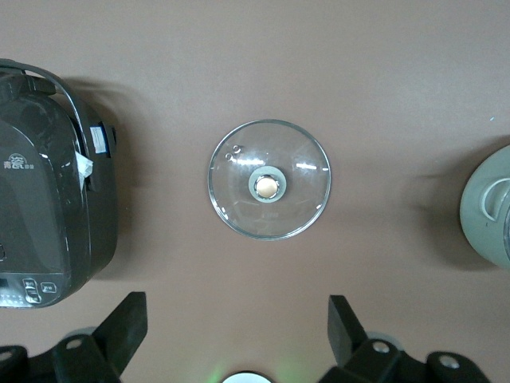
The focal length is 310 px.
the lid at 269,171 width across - 241 mm
